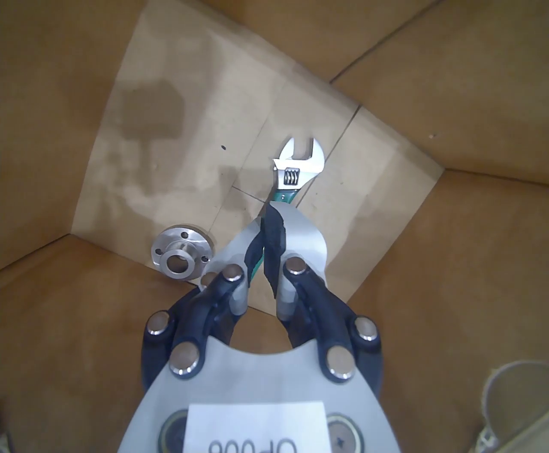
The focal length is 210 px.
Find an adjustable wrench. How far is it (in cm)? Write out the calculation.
Location: (296, 166)
Edge pixels: (279, 156), (306, 183)
Span in pixels = √((306 - 279)² + (183 - 156)²) = 38 px
Physical span ≈ 3.4 cm
Distance from the camera = focal length · physical span / span in pixels = 210 · 3.4 / 38 = 18.8 cm
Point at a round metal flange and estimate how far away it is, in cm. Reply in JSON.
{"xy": [180, 252], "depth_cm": 18.8}
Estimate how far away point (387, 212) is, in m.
0.209
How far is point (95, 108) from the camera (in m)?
0.151
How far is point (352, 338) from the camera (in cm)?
6.6
